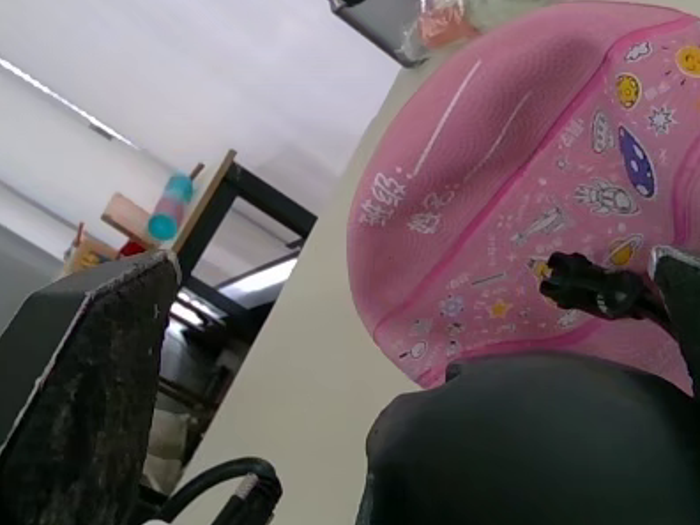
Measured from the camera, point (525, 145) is 25.6 cm away.
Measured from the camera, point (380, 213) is 28.6 cm away.
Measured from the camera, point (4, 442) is 5.8 cm away.
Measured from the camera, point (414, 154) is 27.0 cm away.
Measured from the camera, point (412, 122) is 27.0 cm away.
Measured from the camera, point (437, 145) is 26.5 cm away.
